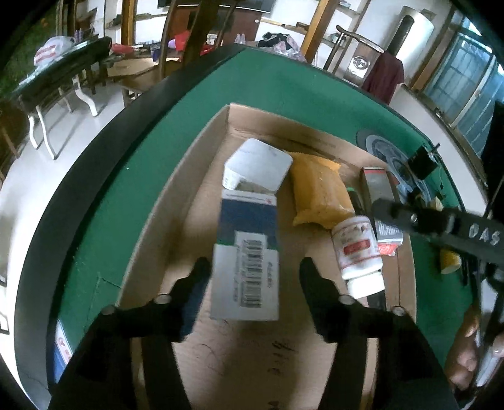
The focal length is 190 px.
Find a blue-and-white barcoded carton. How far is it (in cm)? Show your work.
Position in the image: (245, 249)
Edge pixels: (213, 254), (278, 256)
Size in the image = √((278 − 213)² + (256 − 254)²) = 65 px
Actual size ≈ 3.5 cm
Depth = focal length × actual size / size in the image = 190 × 3.5 / 65 = 10.2 cm
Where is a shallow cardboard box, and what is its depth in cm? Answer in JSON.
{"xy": [231, 365], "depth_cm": 9.1}
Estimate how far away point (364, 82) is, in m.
0.844
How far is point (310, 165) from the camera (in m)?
0.159
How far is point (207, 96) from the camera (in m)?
0.226
